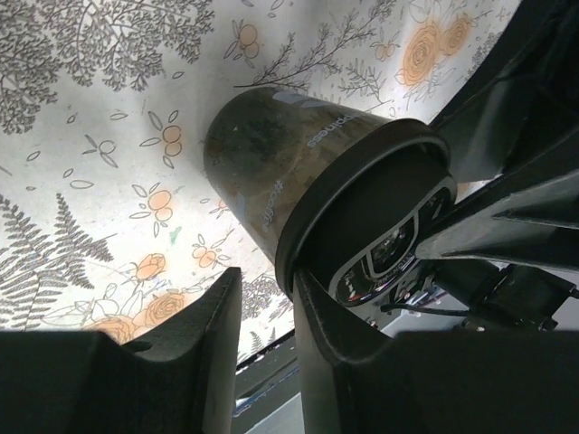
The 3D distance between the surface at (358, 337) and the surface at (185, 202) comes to 15.8 cm.
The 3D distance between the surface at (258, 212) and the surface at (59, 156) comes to 8.9 cm.
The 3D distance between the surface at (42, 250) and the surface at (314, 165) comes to 13.4 cm.
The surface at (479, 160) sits 20.8 cm from the camera.
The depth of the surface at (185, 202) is 21.6 cm.
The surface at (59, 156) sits 16.1 cm from the camera.
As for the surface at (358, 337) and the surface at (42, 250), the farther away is the surface at (42, 250).
